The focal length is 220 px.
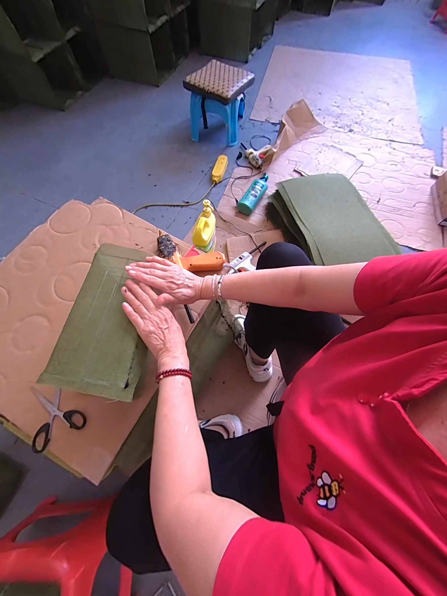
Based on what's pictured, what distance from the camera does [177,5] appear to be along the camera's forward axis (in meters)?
1.45

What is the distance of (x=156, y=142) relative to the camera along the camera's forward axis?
4.478 ft

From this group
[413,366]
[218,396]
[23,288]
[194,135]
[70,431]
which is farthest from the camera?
[194,135]

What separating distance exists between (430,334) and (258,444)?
0.40m

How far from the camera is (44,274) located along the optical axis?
60.5cm

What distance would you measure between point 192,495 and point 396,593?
0.658 feet

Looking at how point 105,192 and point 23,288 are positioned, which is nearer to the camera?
point 23,288

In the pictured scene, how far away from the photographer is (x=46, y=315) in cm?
56.4

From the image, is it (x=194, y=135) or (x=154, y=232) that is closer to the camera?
(x=154, y=232)

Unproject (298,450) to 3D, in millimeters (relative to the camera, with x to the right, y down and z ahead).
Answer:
(88, 180, 262)

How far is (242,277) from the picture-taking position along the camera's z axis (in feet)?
1.52

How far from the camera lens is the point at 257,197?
3.632 feet

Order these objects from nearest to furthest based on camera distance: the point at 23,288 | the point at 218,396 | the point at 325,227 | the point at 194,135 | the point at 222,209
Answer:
the point at 23,288, the point at 218,396, the point at 325,227, the point at 222,209, the point at 194,135

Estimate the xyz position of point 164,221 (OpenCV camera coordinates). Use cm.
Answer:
(-29.3, -38.2, 111.1)

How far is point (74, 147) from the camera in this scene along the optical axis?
134.2 centimetres

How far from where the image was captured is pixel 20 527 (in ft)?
1.82

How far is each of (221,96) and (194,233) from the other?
0.82m

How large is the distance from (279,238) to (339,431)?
2.961ft

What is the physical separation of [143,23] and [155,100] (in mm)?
351

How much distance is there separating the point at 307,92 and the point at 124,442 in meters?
2.19

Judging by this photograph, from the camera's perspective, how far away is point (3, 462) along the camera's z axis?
71.6 centimetres

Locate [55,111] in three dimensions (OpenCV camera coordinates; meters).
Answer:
(-1.091, -1.209, 1.447)

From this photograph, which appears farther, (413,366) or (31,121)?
(31,121)
